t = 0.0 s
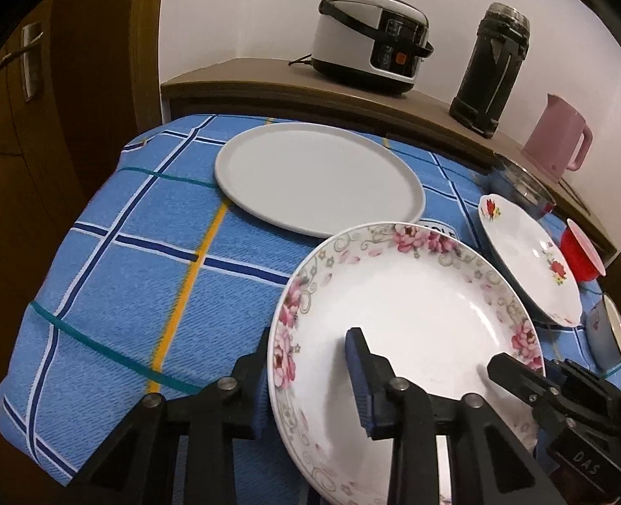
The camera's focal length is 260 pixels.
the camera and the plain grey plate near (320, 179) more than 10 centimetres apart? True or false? true
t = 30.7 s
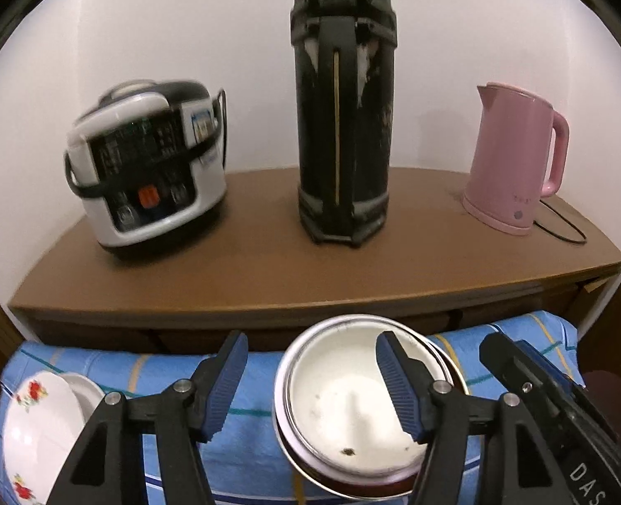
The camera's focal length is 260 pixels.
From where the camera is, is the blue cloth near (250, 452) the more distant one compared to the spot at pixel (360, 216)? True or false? false
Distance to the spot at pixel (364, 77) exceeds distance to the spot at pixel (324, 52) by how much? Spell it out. three centimetres
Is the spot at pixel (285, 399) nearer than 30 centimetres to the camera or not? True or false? true
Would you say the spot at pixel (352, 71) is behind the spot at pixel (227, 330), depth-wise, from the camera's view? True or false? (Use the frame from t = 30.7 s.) false
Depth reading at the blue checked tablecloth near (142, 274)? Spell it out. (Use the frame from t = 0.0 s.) thirteen centimetres
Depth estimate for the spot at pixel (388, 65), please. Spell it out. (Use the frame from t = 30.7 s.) twenty centimetres
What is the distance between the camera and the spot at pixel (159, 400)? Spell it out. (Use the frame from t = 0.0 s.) six centimetres
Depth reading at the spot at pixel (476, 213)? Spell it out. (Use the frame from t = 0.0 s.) twenty-five centimetres
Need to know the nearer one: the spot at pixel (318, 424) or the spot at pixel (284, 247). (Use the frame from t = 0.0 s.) the spot at pixel (318, 424)
